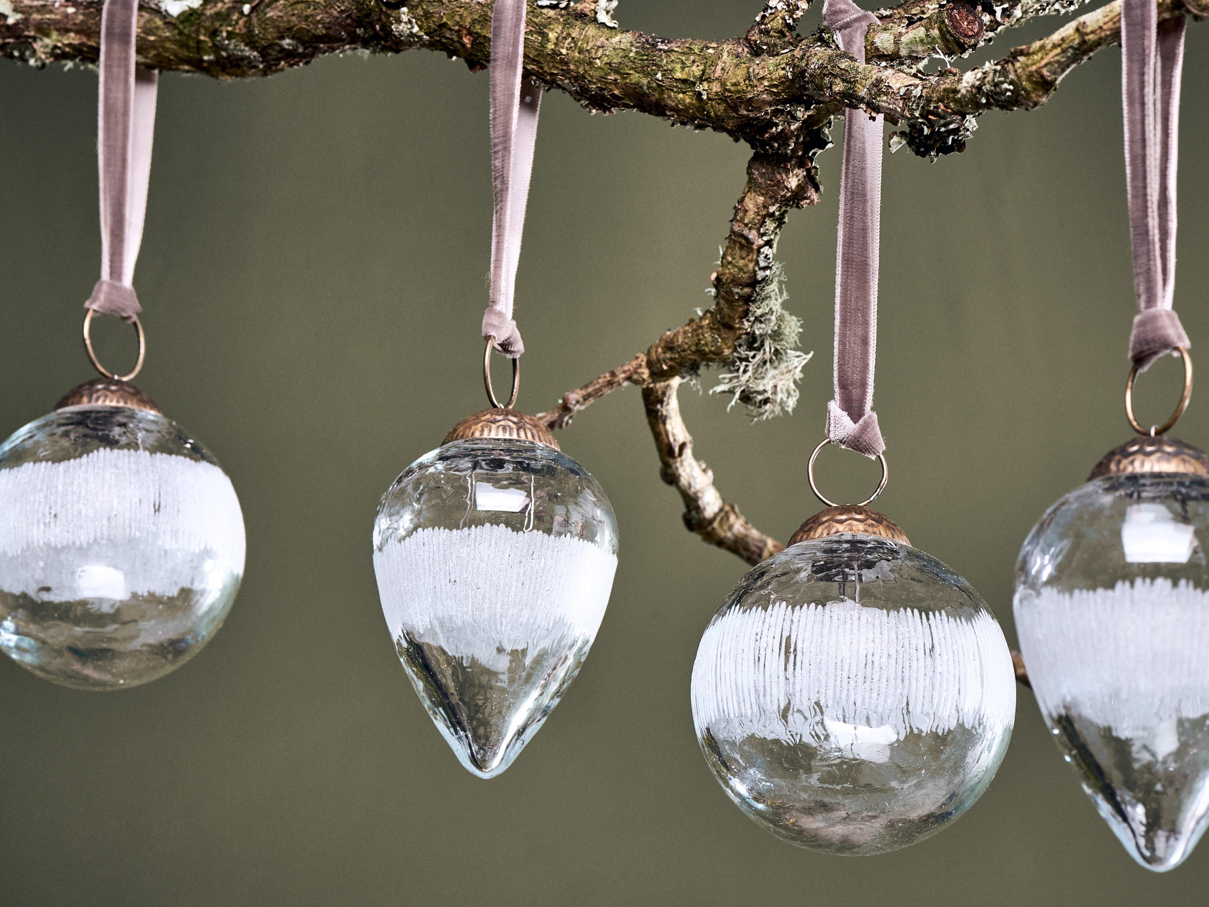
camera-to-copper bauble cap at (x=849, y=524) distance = 438 millimeters
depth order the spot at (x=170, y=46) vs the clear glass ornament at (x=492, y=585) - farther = The spot at (x=170, y=46)
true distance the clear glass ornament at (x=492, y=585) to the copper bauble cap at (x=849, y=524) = 84 millimeters
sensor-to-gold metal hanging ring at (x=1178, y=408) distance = 383 millimeters
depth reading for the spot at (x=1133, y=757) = 365 millimeters
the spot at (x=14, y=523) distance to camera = 450 millimeters
